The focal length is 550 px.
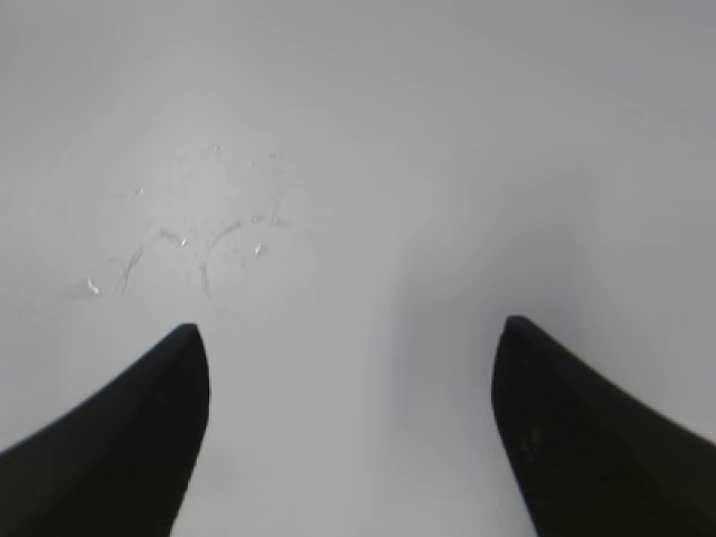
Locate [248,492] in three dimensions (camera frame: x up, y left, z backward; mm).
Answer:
(-163, 74, -369)

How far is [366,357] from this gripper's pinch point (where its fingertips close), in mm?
252

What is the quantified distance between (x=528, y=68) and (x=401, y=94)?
0.283 ft

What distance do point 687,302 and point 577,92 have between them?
161 millimetres

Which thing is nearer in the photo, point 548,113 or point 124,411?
point 124,411

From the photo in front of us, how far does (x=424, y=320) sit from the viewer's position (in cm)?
36.9

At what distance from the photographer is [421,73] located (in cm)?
36.2

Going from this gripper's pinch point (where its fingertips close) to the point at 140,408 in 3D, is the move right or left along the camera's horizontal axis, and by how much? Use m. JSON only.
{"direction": "left", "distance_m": 0.033}

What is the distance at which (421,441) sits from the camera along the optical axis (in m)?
0.372

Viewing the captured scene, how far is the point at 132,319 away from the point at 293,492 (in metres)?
0.157

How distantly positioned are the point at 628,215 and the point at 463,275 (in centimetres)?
11.8

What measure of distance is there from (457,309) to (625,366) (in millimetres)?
122

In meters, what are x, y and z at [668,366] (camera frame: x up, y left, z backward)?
(-0.081, -0.210, -0.377)

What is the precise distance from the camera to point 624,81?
368 mm

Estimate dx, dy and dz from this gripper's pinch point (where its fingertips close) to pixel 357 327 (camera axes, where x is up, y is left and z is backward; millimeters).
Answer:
(-28, 1, -246)

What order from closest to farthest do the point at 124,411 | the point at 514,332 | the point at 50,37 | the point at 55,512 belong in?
the point at 55,512 → the point at 124,411 → the point at 514,332 → the point at 50,37

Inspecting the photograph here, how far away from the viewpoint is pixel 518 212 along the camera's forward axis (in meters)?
0.369

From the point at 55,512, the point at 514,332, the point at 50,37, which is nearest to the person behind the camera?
the point at 55,512

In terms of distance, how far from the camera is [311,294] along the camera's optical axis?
36.5 cm

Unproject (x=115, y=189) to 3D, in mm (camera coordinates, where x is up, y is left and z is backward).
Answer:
(38, 158, -357)

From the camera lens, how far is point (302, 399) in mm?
368

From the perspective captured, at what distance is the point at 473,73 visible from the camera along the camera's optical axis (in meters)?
0.364

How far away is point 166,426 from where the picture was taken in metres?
0.095

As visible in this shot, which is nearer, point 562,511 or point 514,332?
point 562,511

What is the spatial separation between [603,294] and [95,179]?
34.4 centimetres

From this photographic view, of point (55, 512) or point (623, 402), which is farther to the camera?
point (623, 402)

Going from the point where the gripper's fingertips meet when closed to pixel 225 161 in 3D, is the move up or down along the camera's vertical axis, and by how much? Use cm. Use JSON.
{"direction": "up", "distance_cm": 8.2}
